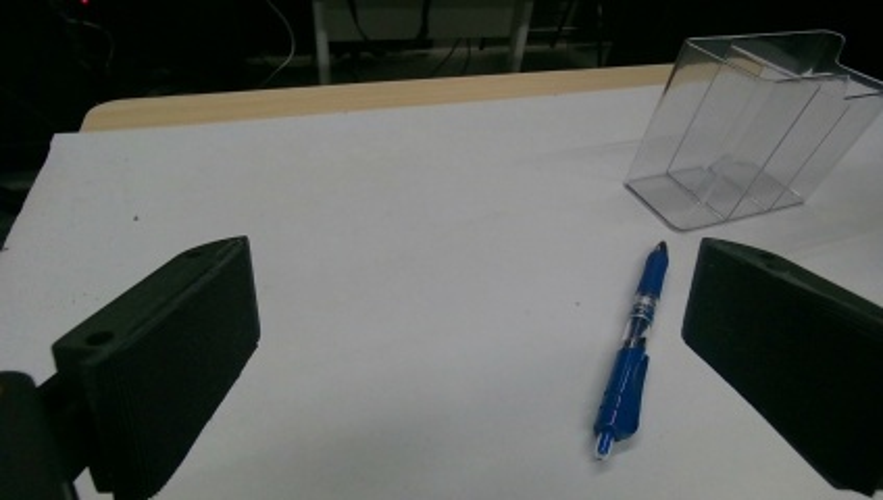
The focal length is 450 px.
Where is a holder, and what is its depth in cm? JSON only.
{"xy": [748, 130], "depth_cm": 23.9}
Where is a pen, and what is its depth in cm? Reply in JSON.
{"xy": [632, 348], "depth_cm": 20.8}
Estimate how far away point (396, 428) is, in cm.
18.1
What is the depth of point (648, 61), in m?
1.263
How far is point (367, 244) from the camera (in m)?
0.257
